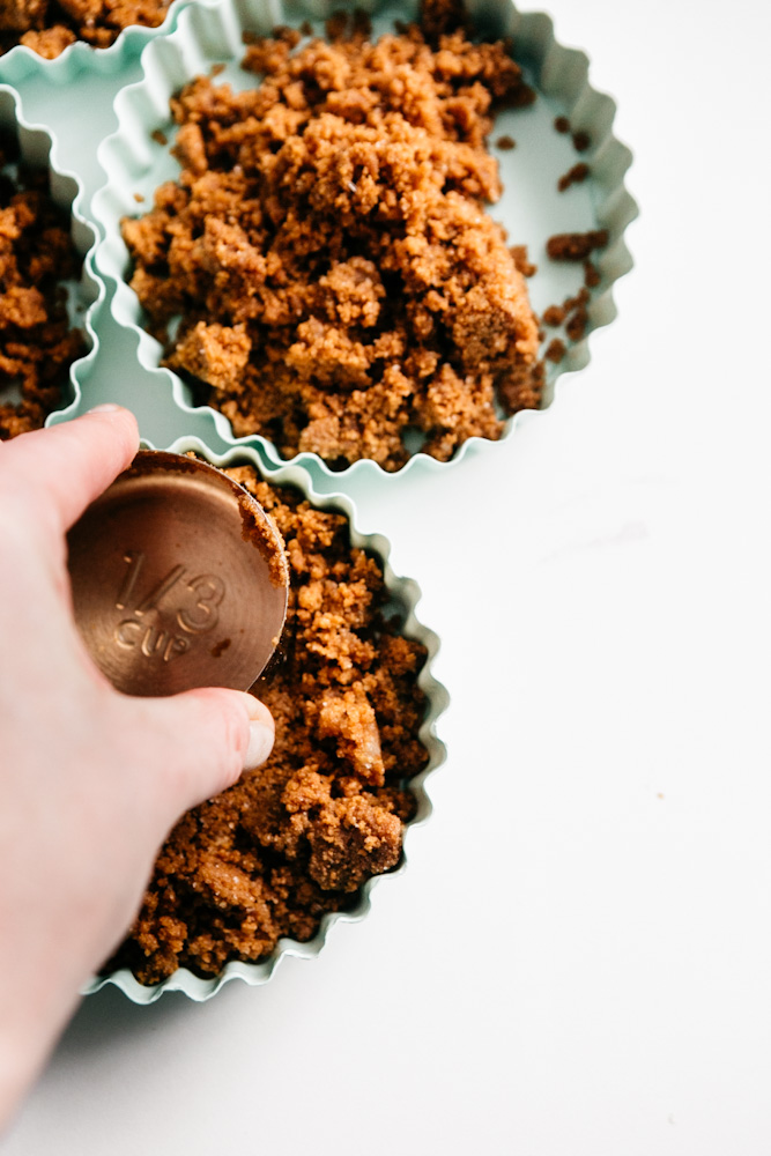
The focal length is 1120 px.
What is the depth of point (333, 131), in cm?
23.1
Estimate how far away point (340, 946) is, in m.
0.250
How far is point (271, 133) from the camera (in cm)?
24.2
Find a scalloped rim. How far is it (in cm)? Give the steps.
Position in the image: (428, 738)
Edges: (261, 983), (349, 497)
Size in pixels = √((349 − 261)² + (983 − 497)²) = 494 px
Actual size ≈ 10.1 cm
Distance from the camera = focal length × actual size ÷ size in pixels = 1120 × 10.1 ÷ 494 = 22.9 cm
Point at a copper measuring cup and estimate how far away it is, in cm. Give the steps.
Position in the image: (178, 579)
Edges: (146, 450), (201, 686)
Size in pixels = √((201 − 146)² + (686 − 450)²) = 242 px
Actual size ≈ 4.8 cm
Distance from the camera = focal length × actual size ÷ size in pixels = 1120 × 4.8 ÷ 242 = 22.2 cm
